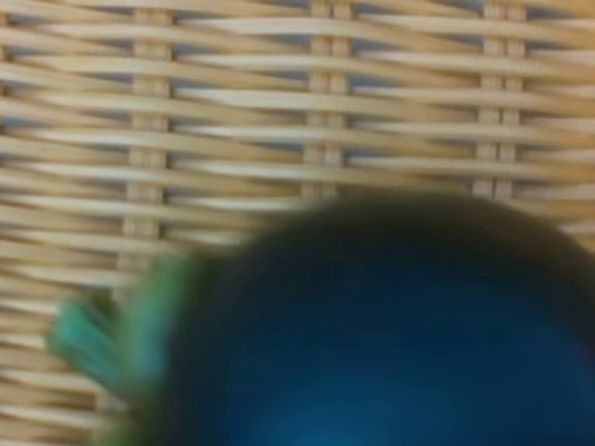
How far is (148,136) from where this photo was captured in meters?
0.197

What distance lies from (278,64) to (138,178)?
3.1cm

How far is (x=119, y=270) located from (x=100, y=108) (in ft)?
0.092

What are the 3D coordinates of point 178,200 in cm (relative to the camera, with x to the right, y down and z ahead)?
(-2.0, -0.4, 19.6)

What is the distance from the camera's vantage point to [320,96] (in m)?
0.198

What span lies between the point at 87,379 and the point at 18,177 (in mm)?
37

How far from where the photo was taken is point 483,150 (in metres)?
0.199

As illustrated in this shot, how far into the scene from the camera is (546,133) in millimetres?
199

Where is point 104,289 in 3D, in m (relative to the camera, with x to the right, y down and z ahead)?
(-0.033, 0.011, 0.194)

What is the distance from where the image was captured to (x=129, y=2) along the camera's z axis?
0.650ft

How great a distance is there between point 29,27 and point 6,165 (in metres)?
0.024

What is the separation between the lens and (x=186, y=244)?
0.195 metres

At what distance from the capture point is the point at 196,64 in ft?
0.651

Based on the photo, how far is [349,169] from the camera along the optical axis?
7.81 inches

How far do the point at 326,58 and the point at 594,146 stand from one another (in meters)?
0.048

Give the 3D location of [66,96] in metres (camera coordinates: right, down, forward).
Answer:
(-0.039, -0.021, 0.197)

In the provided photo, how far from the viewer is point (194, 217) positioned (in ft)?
0.643

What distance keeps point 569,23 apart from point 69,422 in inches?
4.25
